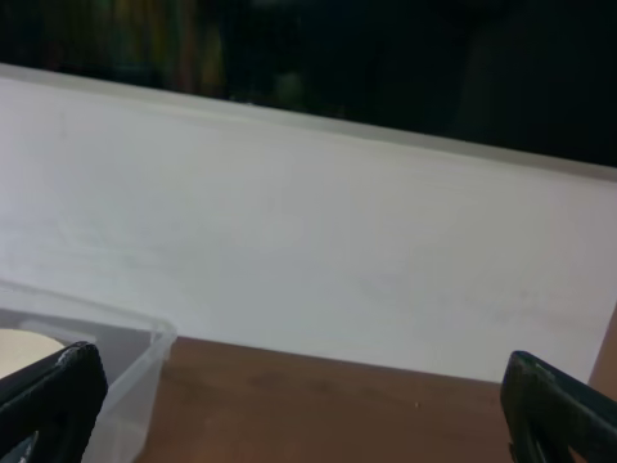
Input: Compared with the spot at pixel [552, 401], is the spot at pixel [277, 179] closer to the camera? (Y/N)
Output: N
Input: the spot at pixel [88, 323] or the spot at pixel [423, 170] nearer to camera
Output: spot at pixel [88, 323]
Input: is the camera less than 1 metre away from the spot at pixel [505, 144]
(Y/N)
Output: Y
